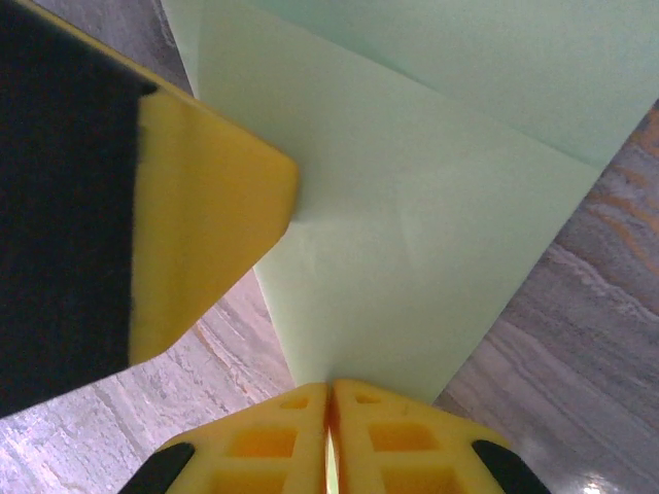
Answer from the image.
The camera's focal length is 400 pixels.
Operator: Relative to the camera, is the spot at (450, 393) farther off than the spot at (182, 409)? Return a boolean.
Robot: false
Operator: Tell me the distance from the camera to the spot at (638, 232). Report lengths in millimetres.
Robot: approx. 62 mm
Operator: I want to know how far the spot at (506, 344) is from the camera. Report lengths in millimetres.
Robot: approx. 75 mm
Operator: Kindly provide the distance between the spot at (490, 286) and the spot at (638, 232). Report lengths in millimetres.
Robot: approx. 24 mm
